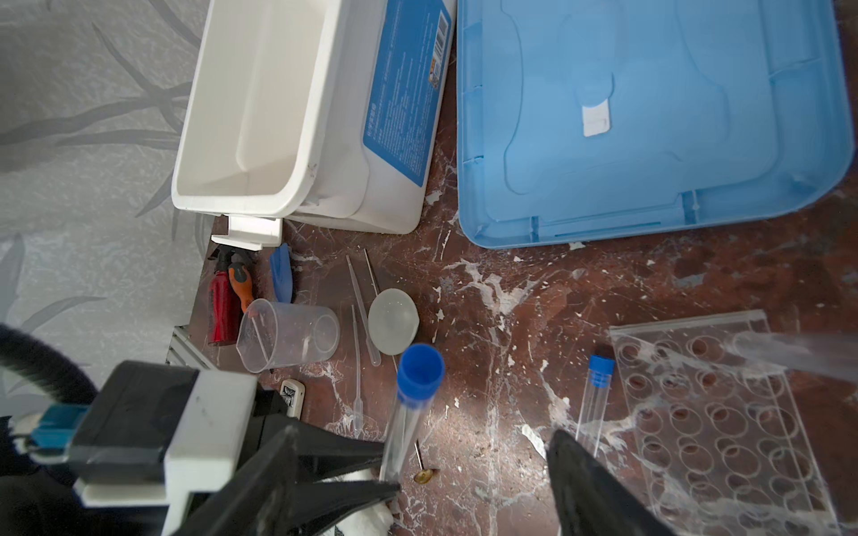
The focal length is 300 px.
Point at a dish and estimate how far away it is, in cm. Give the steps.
Position in the image: (394, 320)
Edges: (382, 352), (403, 291)
Size in the image = sqrt((403 - 382)**2 + (352 - 291)**2) = 65 px
Real size ~ 6.7 cm
Depth = focal length * real size / size in the image = 300 * 6.7 / 65 = 30.9 cm
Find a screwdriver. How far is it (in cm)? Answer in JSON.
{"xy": [242, 284], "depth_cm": 51.3}
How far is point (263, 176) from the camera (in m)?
0.383
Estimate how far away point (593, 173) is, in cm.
25.2
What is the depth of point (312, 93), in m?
0.198
